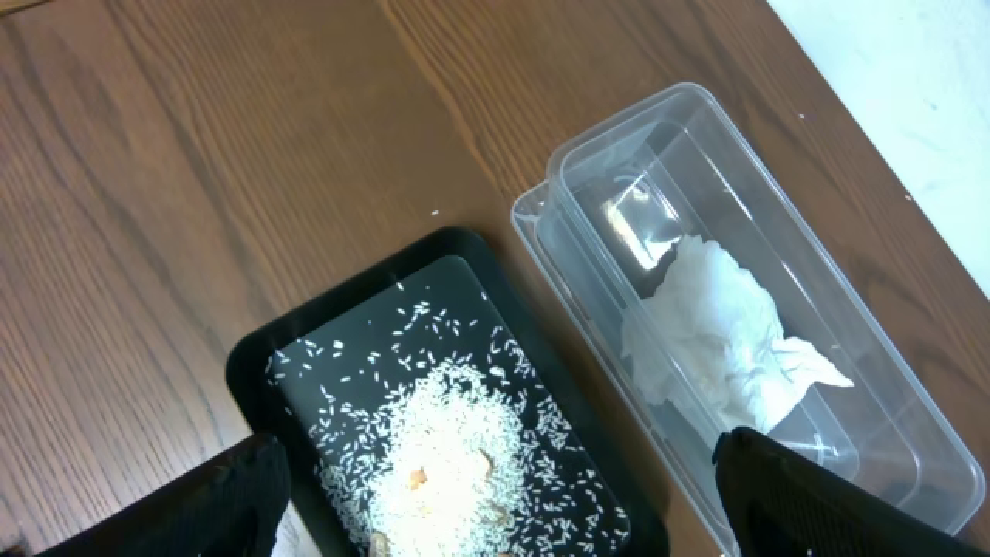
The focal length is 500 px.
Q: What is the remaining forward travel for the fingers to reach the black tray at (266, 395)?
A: That'd be 20.4 centimetres.
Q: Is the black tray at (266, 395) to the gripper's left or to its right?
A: From what I can see, left.
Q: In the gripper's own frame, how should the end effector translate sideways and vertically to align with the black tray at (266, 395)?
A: You'd move 16.0 centimetres to the left and 15.2 centimetres down.
